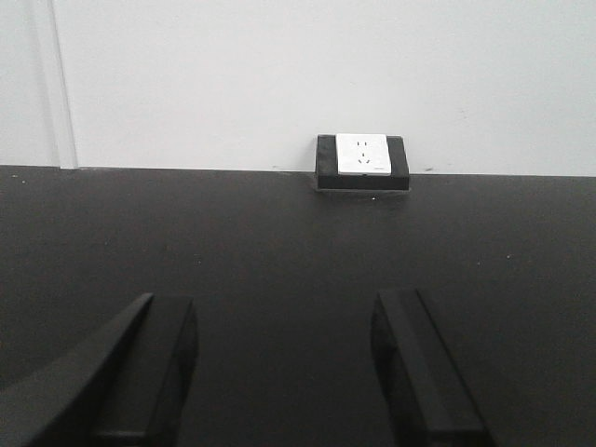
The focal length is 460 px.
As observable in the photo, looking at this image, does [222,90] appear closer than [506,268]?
No

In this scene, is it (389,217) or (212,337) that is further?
(389,217)

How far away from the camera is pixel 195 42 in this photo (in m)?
0.720

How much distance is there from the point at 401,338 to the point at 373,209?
571 mm

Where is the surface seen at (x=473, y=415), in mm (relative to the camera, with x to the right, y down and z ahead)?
(30, 34, 74)

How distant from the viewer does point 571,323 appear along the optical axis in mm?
418

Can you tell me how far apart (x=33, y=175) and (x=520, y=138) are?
0.809 meters

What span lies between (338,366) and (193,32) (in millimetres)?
560

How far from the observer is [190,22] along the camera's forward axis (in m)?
0.709

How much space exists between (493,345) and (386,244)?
0.188m

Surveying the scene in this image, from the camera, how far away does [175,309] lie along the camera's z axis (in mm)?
107

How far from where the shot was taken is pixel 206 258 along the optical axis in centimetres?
51.5

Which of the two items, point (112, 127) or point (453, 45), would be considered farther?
point (112, 127)

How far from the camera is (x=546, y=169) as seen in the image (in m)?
0.807

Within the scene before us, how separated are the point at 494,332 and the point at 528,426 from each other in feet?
1.218

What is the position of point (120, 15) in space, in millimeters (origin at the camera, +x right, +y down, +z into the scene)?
(-248, -289, 704)

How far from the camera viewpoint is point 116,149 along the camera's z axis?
2.585 feet

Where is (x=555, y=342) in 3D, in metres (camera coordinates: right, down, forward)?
(0.231, 0.116, 0.393)

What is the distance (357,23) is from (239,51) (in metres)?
0.187

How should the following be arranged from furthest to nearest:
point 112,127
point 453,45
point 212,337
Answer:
point 112,127 → point 453,45 → point 212,337

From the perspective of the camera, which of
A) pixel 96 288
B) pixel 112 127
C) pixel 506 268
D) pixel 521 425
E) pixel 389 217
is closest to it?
pixel 521 425

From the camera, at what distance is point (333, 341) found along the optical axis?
38.8cm

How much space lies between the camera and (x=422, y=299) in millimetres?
112
